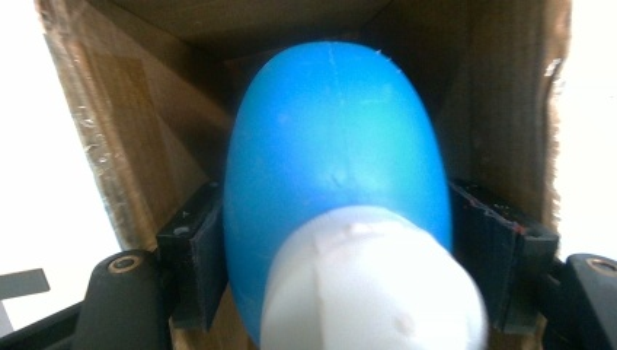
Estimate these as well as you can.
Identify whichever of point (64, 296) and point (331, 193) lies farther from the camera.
point (64, 296)
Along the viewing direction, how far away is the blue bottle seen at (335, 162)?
around 7.0 centimeters
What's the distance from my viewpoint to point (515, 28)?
around 8.2 centimeters
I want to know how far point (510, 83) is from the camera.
around 8.8 centimeters
